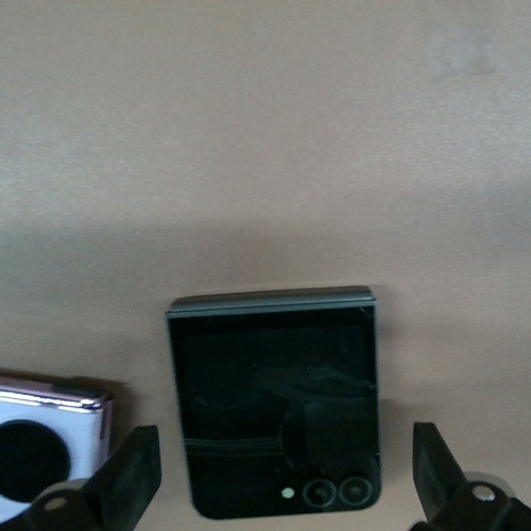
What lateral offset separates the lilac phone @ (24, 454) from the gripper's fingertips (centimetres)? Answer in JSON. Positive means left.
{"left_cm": 9.2}
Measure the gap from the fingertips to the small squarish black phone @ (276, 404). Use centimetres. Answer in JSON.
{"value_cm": 2.2}
